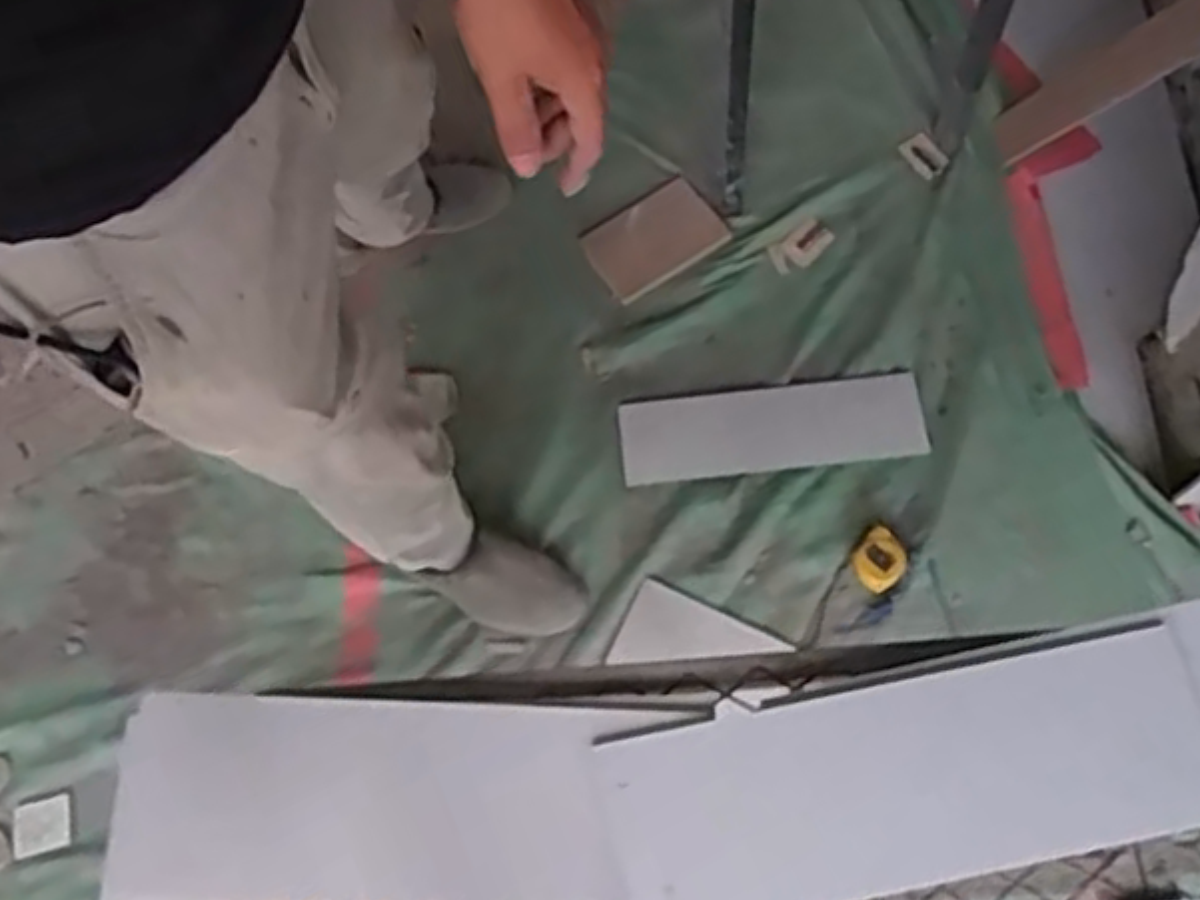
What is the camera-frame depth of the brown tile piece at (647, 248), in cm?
167.9
